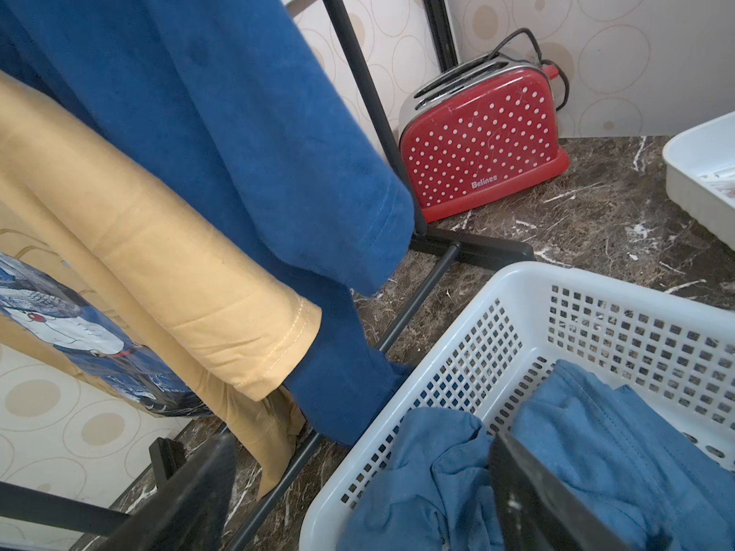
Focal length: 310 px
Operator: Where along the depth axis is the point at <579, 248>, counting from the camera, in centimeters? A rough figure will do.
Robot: The camera is 45 cm from the point at <579, 248>.
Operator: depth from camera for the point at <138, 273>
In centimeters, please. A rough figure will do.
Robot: Somewhere near 16 cm.
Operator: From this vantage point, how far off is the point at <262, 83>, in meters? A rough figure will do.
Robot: The point at <262, 83> sits about 0.13 m away.
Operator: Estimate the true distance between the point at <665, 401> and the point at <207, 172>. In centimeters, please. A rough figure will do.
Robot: Roughly 41 cm.
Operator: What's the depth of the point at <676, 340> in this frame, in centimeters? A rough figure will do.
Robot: Somewhere near 25 cm.
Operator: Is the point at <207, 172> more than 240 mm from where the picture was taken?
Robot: No
